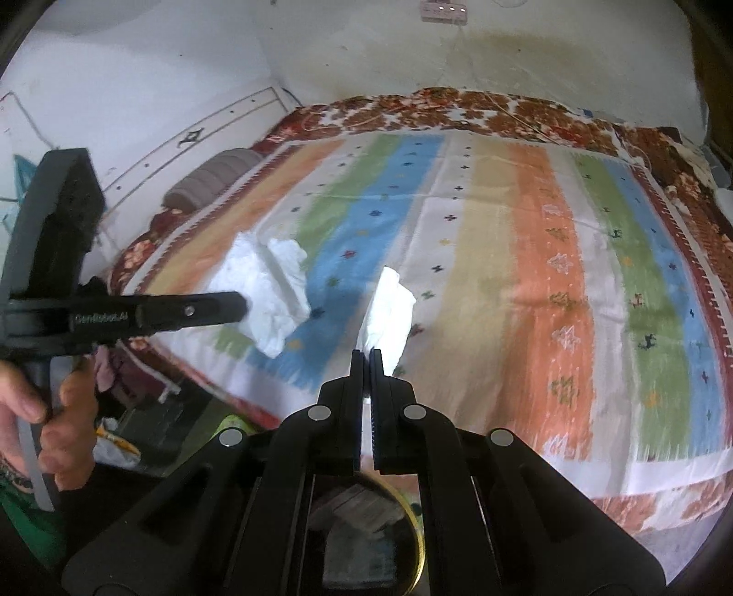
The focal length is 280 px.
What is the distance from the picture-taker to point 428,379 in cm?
28.4

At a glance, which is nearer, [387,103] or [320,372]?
[320,372]

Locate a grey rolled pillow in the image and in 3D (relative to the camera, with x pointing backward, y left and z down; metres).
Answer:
[215,177], at (-0.853, 0.531, -0.405)

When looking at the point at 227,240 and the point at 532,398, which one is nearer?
the point at 532,398

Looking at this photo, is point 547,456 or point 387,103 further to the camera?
point 387,103

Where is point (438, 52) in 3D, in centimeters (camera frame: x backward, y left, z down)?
(-80.9, -30.3, -96.1)

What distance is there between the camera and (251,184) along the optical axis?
82.3cm

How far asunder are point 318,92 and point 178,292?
4.080 feet

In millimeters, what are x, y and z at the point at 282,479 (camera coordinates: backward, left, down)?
(-52, 19, 43)

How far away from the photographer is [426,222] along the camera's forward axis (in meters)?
0.47

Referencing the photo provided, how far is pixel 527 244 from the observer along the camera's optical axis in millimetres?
386

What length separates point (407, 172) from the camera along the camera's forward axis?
0.62m

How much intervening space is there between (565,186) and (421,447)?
0.66m

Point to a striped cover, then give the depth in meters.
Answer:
[527,257], 0.372 meters

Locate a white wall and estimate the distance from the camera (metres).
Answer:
[366,60], 0.958 metres

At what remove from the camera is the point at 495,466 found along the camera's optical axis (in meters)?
0.06

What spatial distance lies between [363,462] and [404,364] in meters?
0.12

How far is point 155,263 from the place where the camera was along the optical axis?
1.953 ft

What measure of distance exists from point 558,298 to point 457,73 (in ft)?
3.44

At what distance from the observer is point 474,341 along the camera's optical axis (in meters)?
0.30
